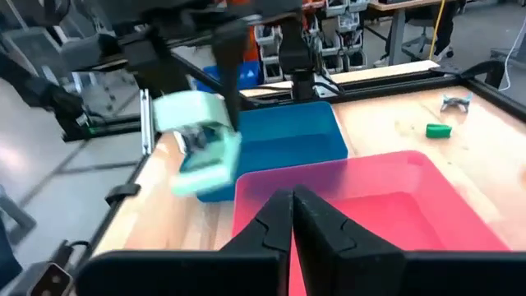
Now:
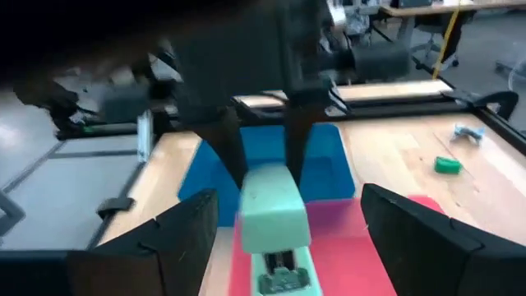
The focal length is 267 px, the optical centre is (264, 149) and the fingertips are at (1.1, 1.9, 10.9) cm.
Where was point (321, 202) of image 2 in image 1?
[315, 164]
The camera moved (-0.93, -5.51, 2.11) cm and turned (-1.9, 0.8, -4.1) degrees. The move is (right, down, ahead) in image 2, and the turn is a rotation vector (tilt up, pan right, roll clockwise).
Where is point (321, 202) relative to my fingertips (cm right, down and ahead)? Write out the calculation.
Match in image 1: (315, 164)
Lens distortion: small
With the camera's turn undone = (315, 164) rotated by (1.9, -0.8, 4.1) degrees = (310, 159)
Disparity in y = 159 - 202 = -43 px
Pixels from centre = 159 - 149 = 10 px
Depth = (focal length * move down - pixels from centre * move ahead) / disparity = (267 * (-5.51) - 10 * 2.11) / (-43) = (-1471.17 - 21.1) / (-43) = -1492.27 / (-43) = 34.7 cm
Right of the camera = (x - centre x) * depth / focal length = (321 - 264) * 34.7 / 267 = 7.4 cm
Down from the camera = (y - centre y) * depth / focal length = (202 - 149) * 34.7 / 267 = 6.9 cm
From the fingertips = (right, down, depth) - fingertips = (7.4, 6.9, 34.7) - (1.1, 1.9, 10.9) = (6.3, 5.0, 23.8) cm
Would closing now pinch that exact spot? no
